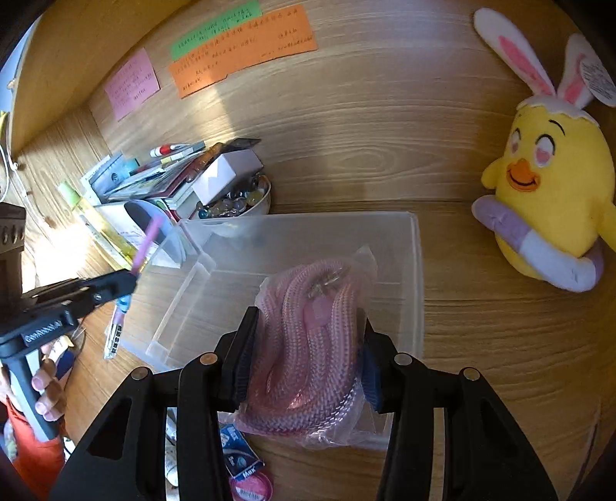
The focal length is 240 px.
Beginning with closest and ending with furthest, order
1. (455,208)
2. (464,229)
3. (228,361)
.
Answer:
(228,361)
(464,229)
(455,208)

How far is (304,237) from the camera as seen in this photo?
0.22 meters

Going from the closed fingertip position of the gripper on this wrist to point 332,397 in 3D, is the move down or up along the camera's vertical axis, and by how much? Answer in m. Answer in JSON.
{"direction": "down", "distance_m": 0.020}

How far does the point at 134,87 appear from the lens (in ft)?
0.80

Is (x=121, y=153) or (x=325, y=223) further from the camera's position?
(x=121, y=153)

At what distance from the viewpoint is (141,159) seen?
35.9cm

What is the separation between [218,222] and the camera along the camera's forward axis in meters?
0.24

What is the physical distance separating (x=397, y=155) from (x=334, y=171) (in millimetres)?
86

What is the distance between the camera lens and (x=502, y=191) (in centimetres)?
15.9

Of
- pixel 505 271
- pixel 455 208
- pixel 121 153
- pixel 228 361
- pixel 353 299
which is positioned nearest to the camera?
pixel 228 361

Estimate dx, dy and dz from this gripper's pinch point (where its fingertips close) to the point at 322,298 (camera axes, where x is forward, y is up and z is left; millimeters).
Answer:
(-9, 15, -9)

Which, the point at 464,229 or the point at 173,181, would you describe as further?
the point at 173,181

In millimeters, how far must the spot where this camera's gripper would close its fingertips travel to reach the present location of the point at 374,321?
93

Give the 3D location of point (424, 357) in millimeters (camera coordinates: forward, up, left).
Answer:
(162, -81, -98)

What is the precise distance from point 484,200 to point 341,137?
17.9 cm

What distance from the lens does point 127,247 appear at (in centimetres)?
31.5

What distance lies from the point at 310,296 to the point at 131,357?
27.5 centimetres

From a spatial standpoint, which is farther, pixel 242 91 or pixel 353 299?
pixel 242 91

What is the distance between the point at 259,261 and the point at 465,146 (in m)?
0.29

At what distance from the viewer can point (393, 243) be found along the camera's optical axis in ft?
0.63

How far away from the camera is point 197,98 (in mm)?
258

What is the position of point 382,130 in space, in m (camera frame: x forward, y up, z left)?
(0.241, 0.148, -0.094)

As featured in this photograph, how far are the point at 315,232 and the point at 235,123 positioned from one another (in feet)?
0.67

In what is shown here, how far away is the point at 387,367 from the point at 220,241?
0.26m

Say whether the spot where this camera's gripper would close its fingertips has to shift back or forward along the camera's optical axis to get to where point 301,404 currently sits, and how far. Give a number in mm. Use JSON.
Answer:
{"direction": "back", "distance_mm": 44}

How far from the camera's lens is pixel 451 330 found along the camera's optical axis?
0.17m

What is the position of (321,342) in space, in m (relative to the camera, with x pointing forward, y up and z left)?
(0.103, -0.039, -0.008)
